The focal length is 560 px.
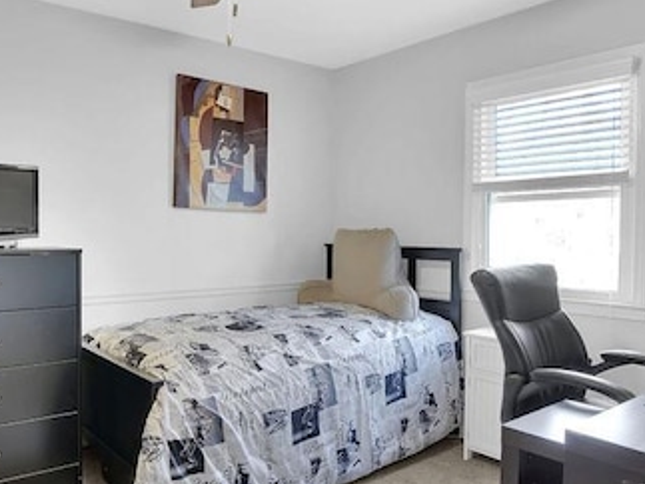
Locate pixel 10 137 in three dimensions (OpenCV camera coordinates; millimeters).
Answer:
(-1613, -543, 2640)

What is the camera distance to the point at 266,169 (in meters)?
3.85

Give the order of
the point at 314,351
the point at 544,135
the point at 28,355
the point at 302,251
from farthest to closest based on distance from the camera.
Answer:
the point at 302,251 → the point at 544,135 → the point at 314,351 → the point at 28,355

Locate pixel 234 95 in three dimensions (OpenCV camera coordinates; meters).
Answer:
(-0.60, -0.97, 3.63)

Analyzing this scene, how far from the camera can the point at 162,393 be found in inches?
81.8

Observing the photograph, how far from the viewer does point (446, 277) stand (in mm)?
3653

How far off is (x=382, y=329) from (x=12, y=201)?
198 centimetres

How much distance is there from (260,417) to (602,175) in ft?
6.79

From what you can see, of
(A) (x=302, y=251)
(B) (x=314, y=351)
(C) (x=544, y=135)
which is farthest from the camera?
(A) (x=302, y=251)

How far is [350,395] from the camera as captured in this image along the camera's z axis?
2727mm

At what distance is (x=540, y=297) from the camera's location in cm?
241

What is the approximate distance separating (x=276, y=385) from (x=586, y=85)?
7.14 feet

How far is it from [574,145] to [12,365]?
297 cm

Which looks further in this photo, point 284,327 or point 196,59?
point 196,59

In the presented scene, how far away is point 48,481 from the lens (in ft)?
7.58

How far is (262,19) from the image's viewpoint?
3.19 meters

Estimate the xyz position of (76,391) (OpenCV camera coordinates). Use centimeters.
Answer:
(-113, 68, 240)

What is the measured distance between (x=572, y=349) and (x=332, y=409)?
1.02m

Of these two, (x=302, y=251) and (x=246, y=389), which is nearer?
(x=246, y=389)

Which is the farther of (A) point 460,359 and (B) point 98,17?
(A) point 460,359

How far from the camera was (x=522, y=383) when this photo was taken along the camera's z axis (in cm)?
215

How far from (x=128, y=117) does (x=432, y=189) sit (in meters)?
1.96

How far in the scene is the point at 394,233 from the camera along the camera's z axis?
3.71m
